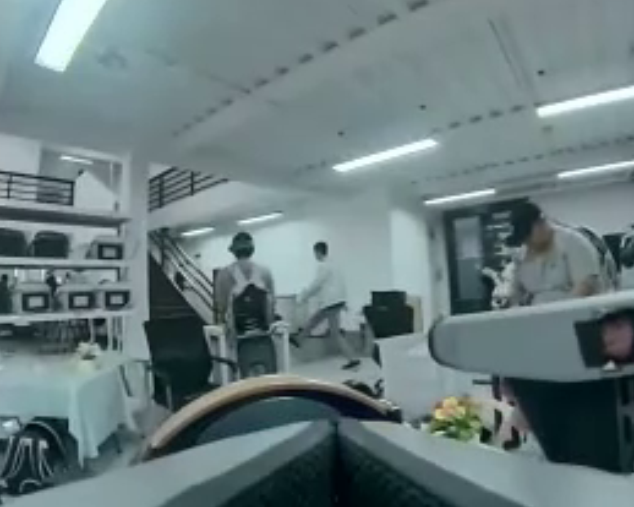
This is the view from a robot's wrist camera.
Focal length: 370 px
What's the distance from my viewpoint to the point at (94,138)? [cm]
324
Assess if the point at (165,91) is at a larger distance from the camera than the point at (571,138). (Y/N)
N.
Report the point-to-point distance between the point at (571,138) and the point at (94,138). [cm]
555
